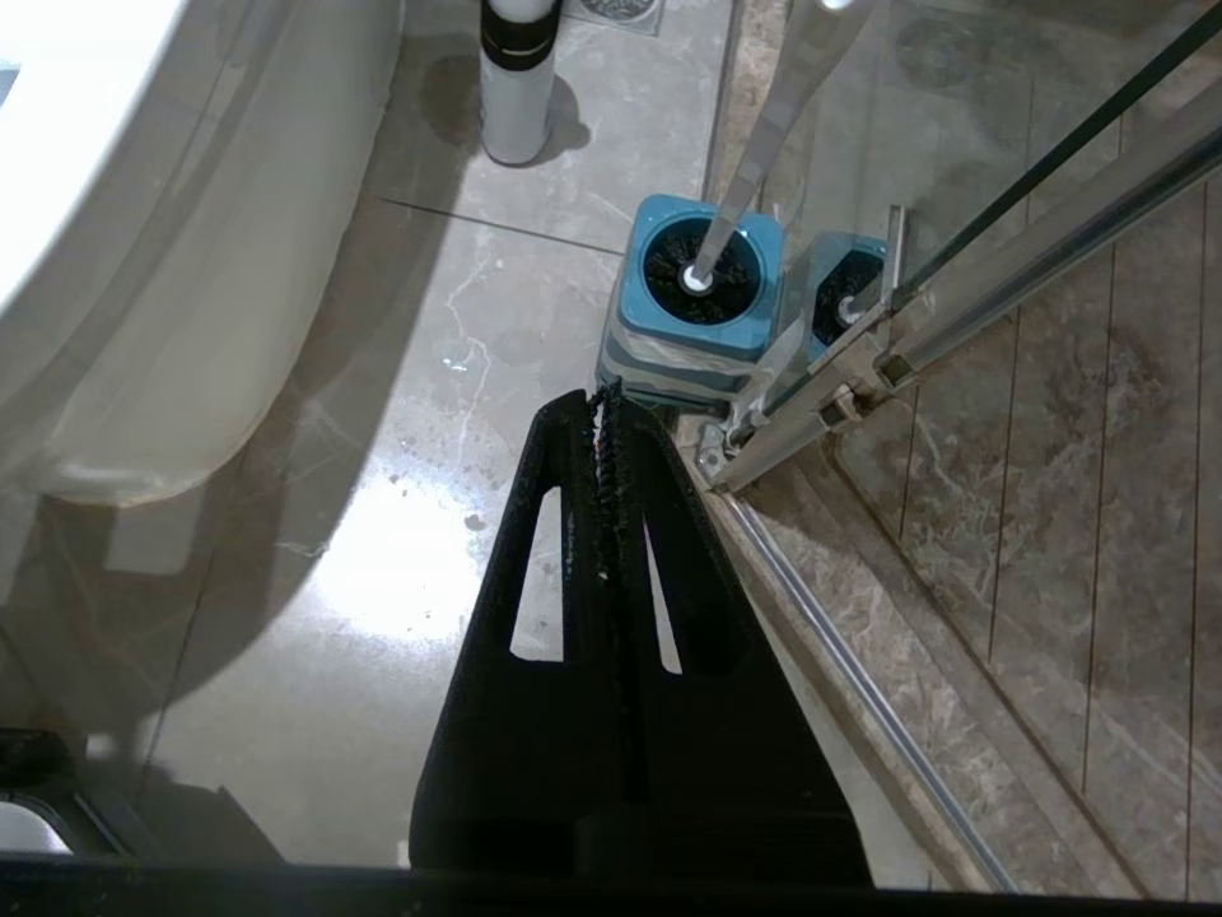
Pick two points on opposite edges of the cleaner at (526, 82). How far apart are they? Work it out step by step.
Real size ≈ 5.5 cm
Edges: (481, 81), (553, 84)
Size in the image = sqrt((553 - 481)^2 + (84 - 81)^2) = 72 px
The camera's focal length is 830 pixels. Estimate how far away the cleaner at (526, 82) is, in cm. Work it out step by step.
Distance from the camera = focal length * real size / size in the image = 830 * 5.5 / 72 = 63.4 cm
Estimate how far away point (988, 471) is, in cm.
62.5
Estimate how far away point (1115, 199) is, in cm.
23.4
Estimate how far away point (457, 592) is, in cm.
61.4
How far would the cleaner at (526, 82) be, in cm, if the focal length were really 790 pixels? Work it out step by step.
Distance from the camera = focal length * real size / size in the image = 790 * 5.5 / 72 = 60.3 cm
